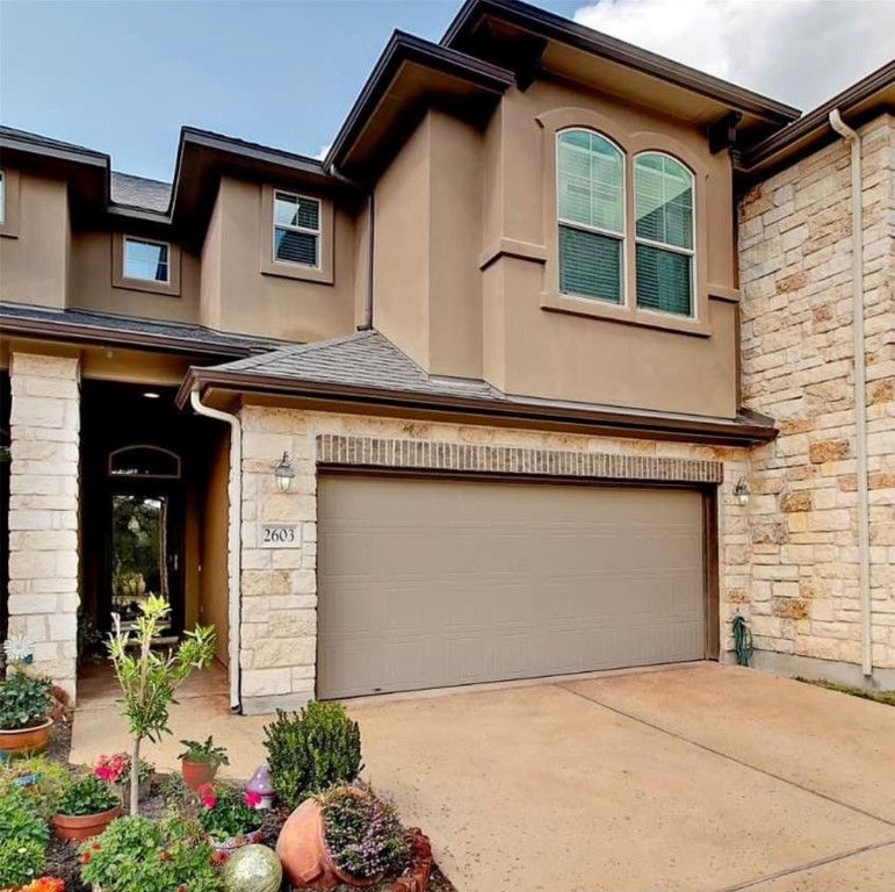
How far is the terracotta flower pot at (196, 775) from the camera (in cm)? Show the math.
Endpoints: (181, 771), (217, 771)
Actual span ≈ 20.9 cm
Span in the image = 217 − 181 = 36 px
Focal length ≈ 690 px
Distance = focal length × actual span ÷ span in the image = 690 × 20.9 ÷ 36 = 400.6 cm
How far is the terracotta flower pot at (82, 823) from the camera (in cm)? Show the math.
Endpoints: (52, 822), (121, 813)
Actual span ≈ 34.4 cm
Span in the image = √((121 − 52)² + (822 − 813)²) = 70 px
Distance = focal length × actual span ÷ span in the image = 690 × 34.4 ÷ 70 = 339.1 cm
